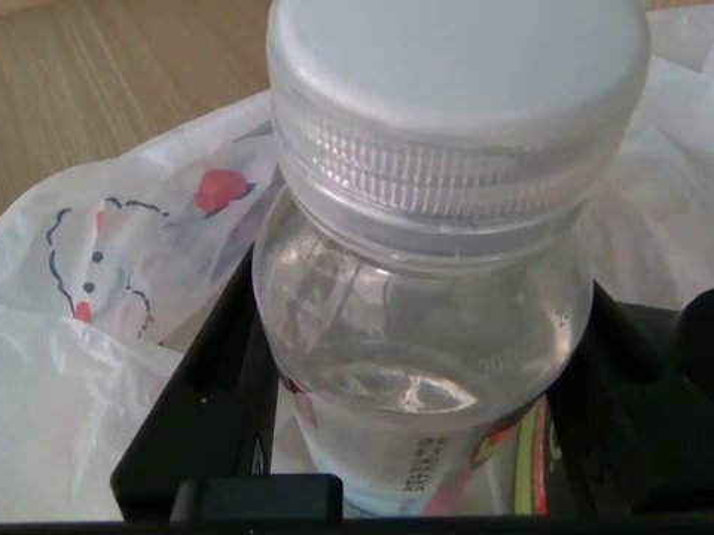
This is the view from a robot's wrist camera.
Which has the lower depth value, the point at <112, 347> or the bottle at <436, 297>? Answer: It's the bottle at <436, 297>.
Of the shopping bag at <78, 342> and the point at <542, 317>, which sits deeper in the scene? Answer: That's the shopping bag at <78, 342>.
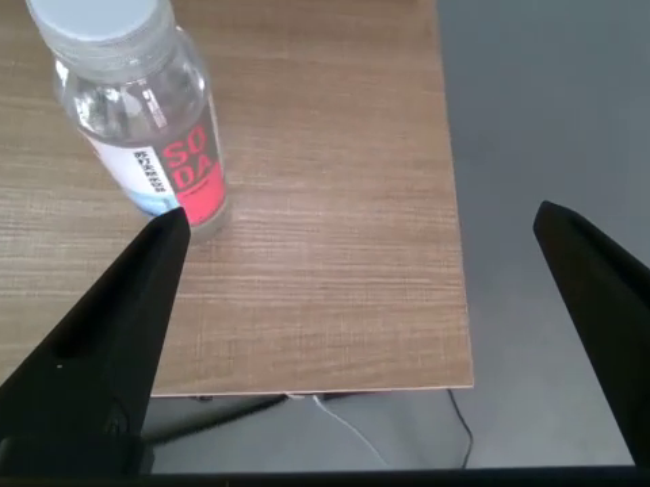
Which has the lower depth value, the point at <310, 428> or the point at <245, 183>? Answer: It's the point at <245, 183>.
Of the point at <423, 436> and the point at <226, 246>, which sits deeper in the scene? Answer: That's the point at <423, 436>.
